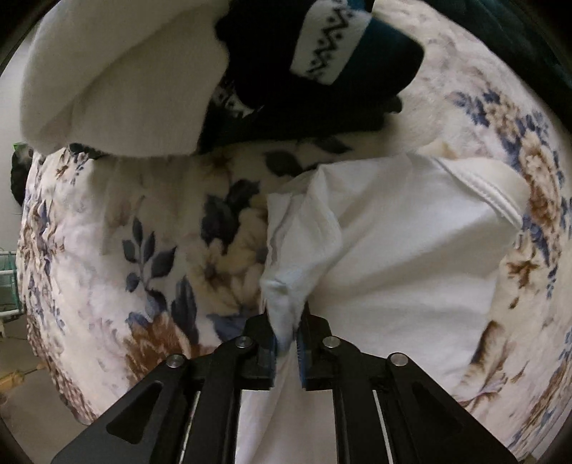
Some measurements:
Query: What's the distance to the spot at pixel (424, 198) from the camera position, in cm? Round it.
Result: 12 centimeters.
Query: Camera-to-spot at pixel (420, 231) range, in cm? Round it.
Result: 12 centimeters.
Query: What's the camera depth reading for the spot at pixel (356, 204), in cm? Round it.
Result: 12 centimeters.
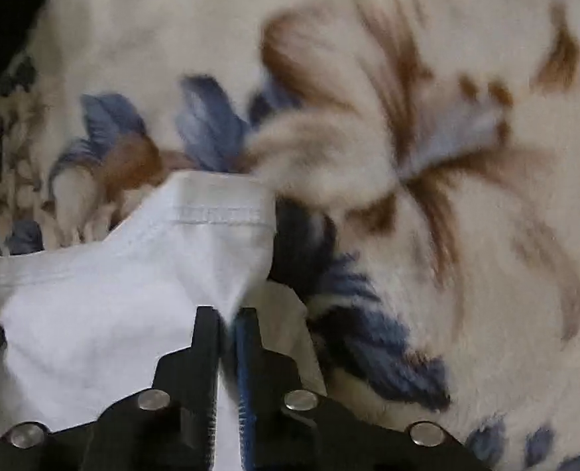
Query: What's the distance to the spot at pixel (69, 178) from the camera position, in cm? Round it.
Result: 22 centimeters.
Query: Camera-to-spot at pixel (310, 462) range, in cm? Round it.
Result: 7 centimeters.
Query: What's the camera depth reading for the spot at pixel (73, 88), in cm? Round it.
Result: 21 centimeters.
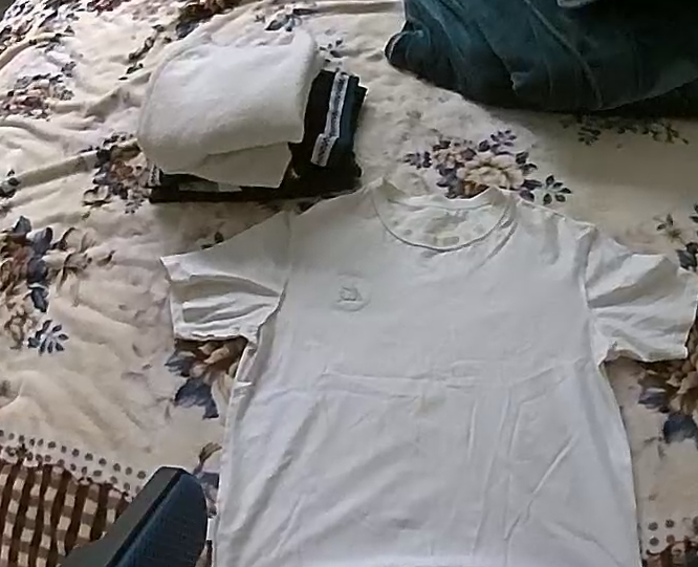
Query: What's the distance to the spot at pixel (190, 205) from the camera position, in cm? Round it.
Result: 91 centimeters.
Query: Camera-to-spot at pixel (300, 409) range, in cm? Round it.
Result: 71 centimeters.
Query: What's the camera depth reading for the spot at pixel (619, 496), in cm? Round it.
Result: 61 centimeters.
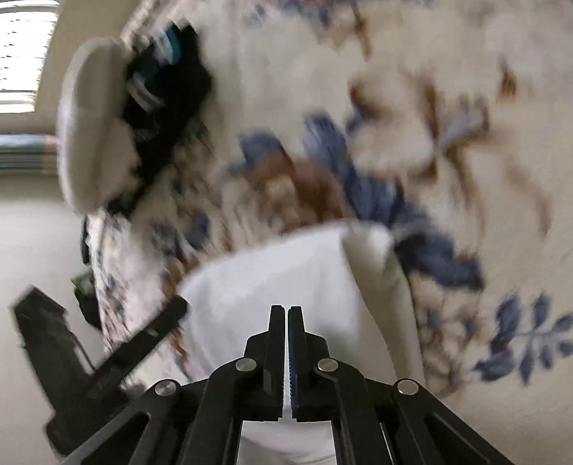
Query: What's the distance to the spot at pixel (140, 274) from the camera position, in cm? Round it.
Result: 40 centimeters.
Query: Camera-to-spot at pixel (231, 377) range, in cm? Round it.
Result: 7 centimeters.
Query: What's the camera depth reading for the spot at pixel (308, 80), in cm? Round it.
Result: 20 centimeters.
